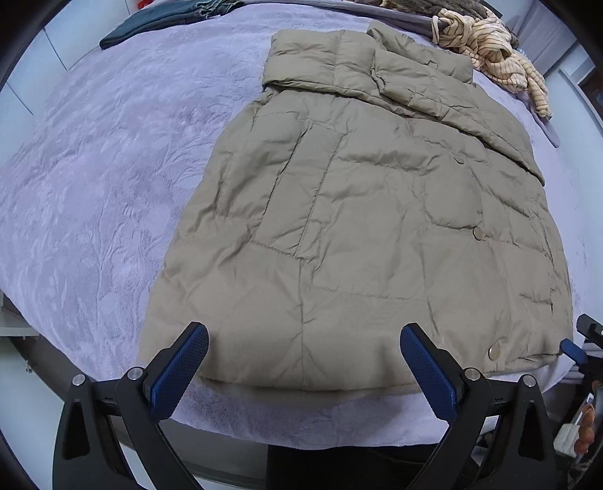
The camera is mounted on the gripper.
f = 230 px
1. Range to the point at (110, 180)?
192mm
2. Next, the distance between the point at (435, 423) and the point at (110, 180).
431mm
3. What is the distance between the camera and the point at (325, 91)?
237mm
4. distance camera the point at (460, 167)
221mm
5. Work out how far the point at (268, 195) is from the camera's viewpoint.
194mm
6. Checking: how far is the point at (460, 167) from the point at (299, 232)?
217mm
